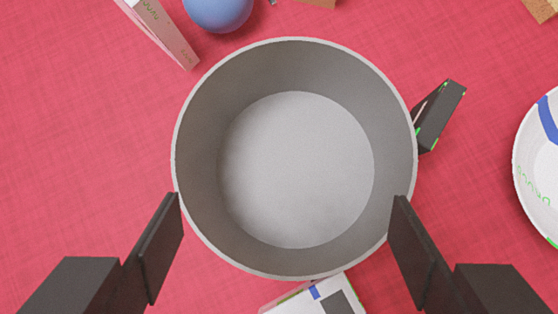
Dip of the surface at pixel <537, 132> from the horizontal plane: 41°
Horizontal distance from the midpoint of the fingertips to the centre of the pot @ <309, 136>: 0.032 meters
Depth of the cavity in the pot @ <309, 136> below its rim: 0.079 meters
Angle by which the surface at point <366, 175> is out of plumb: 90°
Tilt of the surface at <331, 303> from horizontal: 0°
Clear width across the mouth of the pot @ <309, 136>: 0.132 meters
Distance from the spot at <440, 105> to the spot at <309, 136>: 0.098 meters
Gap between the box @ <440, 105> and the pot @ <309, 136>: 0.005 meters
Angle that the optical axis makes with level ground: 81°
